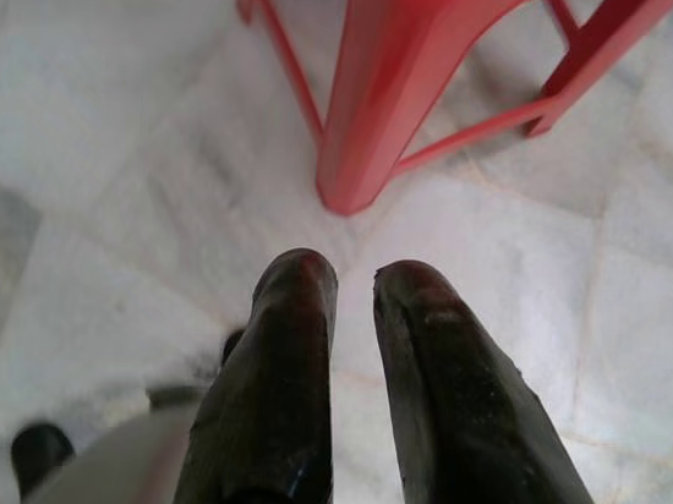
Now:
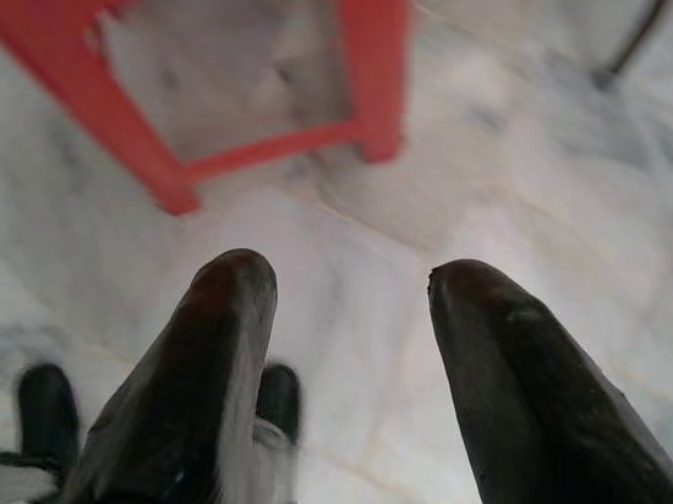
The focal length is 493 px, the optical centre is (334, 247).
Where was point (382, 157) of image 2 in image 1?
[543, 129]
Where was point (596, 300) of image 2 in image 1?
out of view
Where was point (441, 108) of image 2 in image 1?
hidden
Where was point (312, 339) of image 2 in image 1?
[502, 316]
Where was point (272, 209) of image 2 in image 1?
[440, 195]
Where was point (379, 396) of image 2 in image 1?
[574, 360]
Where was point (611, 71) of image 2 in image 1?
out of view
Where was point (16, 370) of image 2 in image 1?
hidden
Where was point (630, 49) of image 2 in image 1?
out of view
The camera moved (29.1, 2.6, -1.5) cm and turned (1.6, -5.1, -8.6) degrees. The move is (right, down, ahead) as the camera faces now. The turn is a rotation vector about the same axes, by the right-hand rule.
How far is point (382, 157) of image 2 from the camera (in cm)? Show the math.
Same point in image 1: (543, 129)
Lens distortion: small
Without the rotation = (543, 129) rotated by (-1.6, 5.1, 8.6) degrees = (611, 176)
Disparity in x = 611 - 382 = 229 px
Pixels from centre = 611 - 334 = 277 px
Depth = (focal length * move right - pixels from centre * move ahead) / disparity = (493 * 29.1 - 277 * (-1.5)) / 229 = (14346.3 - (-415.5)) / 229 = 14761.8 / 229 = 64.5 cm
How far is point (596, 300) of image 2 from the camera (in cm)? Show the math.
Same point in image 1: out of view, so can't triangulate
Estimated depth ~ 64.7 cm
